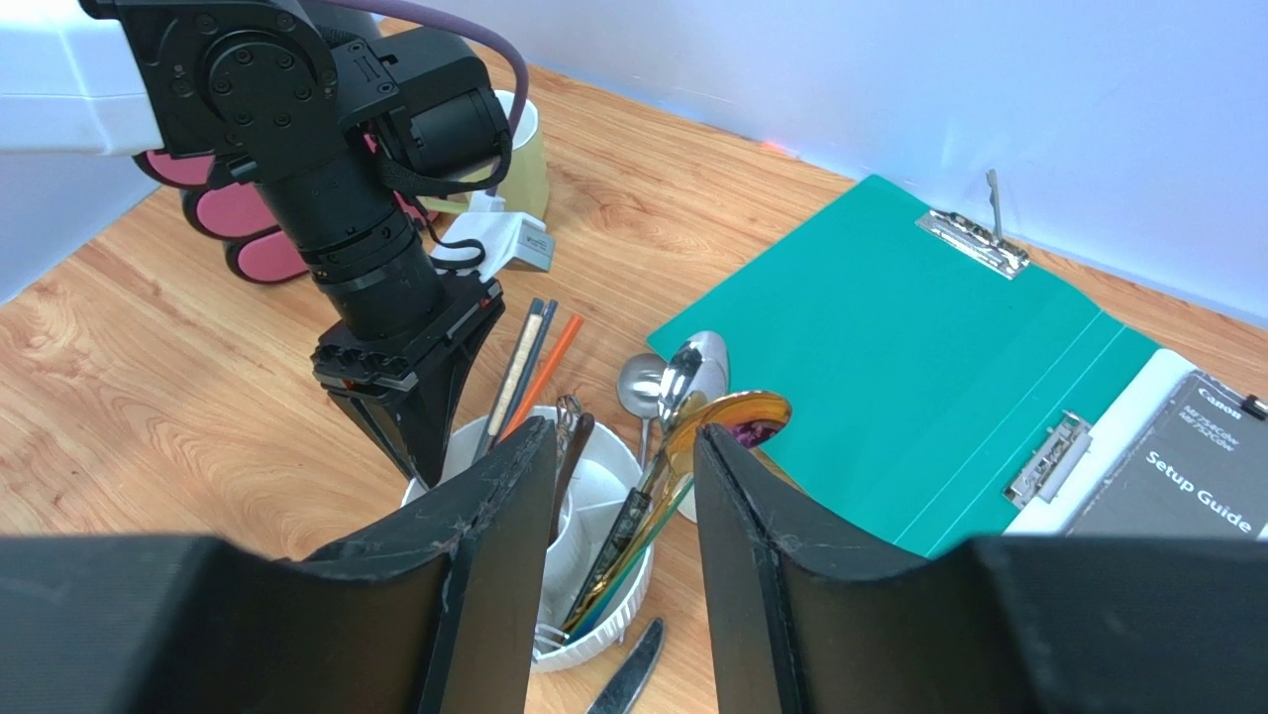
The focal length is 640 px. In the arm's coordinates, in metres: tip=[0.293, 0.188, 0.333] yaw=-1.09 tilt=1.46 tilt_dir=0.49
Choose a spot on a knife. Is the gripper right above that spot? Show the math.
Knife: at (636, 677)
Spot straight below the gripper: (643, 646)
Error right in the image ≈ -0.004 m
Error up in the image ≈ -0.018 m
Image right, in the arm's axes = (cos(yaw), sin(yaw)) = (cos(-1.09), sin(-1.09)) = (0.462, -0.887)
Image up, in the arm's axes = (-sin(yaw), cos(yaw)) = (0.887, 0.462)
Move = error right × image right + error up × image up = -0.004 × (0.462, -0.887) + (-0.018) × (0.887, 0.462) = (-0.018, -0.005) m
Goal = tip + move = (0.293, 0.188) + (-0.018, -0.005) = (0.275, 0.183) m
Distance to move = √((-0.018)² + (-0.005)²) = 0.019 m
Lined up (within 0.02 m)? 0.019 < 0.02, so yes
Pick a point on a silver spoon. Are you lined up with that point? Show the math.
Silver spoon: at (645, 365)
Spot straight below the gripper: (643, 646)
Error right in the image ≈ 0.004 m
Error up in the image ≈ 0.201 m
Image right, in the arm's axes = (cos(yaw), sin(yaw)) = (cos(-1.09), sin(-1.09)) = (0.462, -0.887)
Image up, in the arm's axes = (-sin(yaw), cos(yaw)) = (0.887, 0.462)
Move = error right × image right + error up × image up = 0.004 × (0.462, -0.887) + 0.201 × (0.887, 0.462) = (0.180, 0.089) m
Goal = tip + move = (0.293, 0.188) + (0.180, 0.089) = (0.473, 0.277) m
Distance to move = √(0.180² + 0.089²) = 0.201 m
Lined up (within 0.02 m)? 0.201 ≥ 0.02, so no
